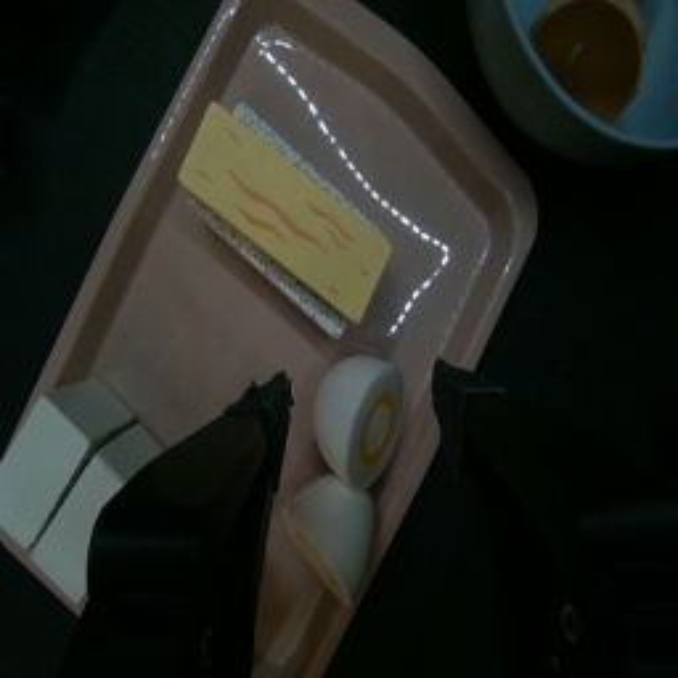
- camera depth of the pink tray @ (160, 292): 17.0 cm.
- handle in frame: No.
